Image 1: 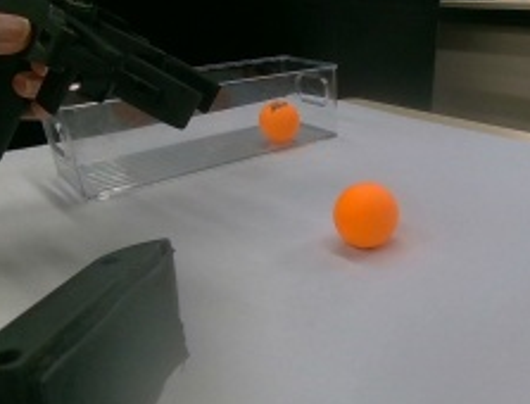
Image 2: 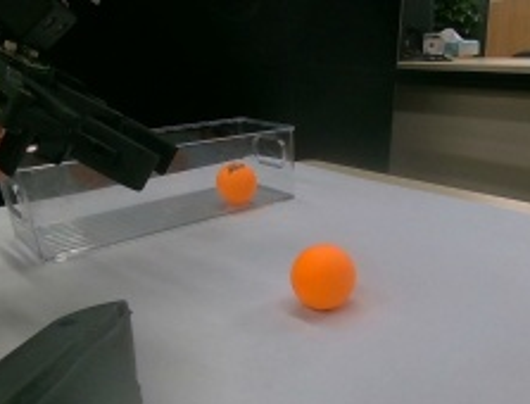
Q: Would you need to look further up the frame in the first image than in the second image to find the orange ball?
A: yes
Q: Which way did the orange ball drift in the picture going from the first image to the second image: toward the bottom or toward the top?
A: toward the bottom
